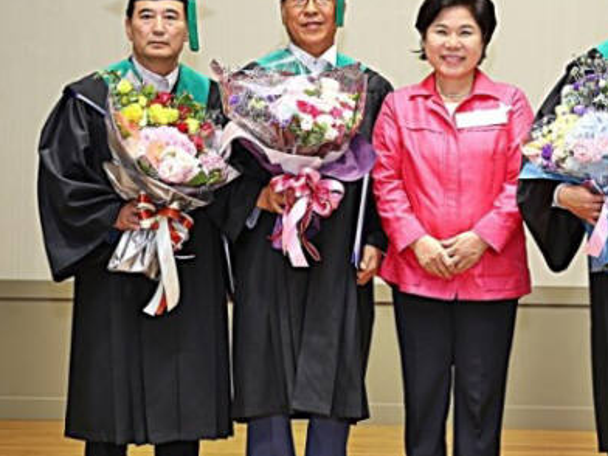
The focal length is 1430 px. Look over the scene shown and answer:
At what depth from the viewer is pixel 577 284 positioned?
19.7 ft

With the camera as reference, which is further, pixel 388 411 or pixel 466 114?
pixel 388 411

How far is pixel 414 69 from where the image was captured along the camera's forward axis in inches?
239

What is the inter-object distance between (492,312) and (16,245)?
2.98 metres

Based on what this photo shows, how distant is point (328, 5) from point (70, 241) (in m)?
0.97

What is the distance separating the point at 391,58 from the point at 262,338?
2.36 meters

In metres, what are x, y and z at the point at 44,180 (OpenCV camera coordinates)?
(-0.71, -0.13, 3.97)

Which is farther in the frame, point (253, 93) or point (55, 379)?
point (55, 379)

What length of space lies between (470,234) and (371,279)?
408 mm

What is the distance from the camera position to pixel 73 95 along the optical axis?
397 cm

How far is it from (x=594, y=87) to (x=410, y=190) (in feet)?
1.95

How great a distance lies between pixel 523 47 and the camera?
597 cm

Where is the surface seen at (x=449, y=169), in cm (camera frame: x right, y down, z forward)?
(39, -16, 382)

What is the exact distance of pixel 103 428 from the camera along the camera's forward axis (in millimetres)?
3964

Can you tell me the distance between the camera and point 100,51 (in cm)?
616

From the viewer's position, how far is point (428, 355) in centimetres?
388

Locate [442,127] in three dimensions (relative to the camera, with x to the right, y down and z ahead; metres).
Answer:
(0.37, -0.27, 3.84)

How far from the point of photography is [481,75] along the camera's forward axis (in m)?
3.90

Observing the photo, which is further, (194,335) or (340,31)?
(340,31)

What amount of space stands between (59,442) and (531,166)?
274 centimetres

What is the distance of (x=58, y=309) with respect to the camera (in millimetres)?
6268
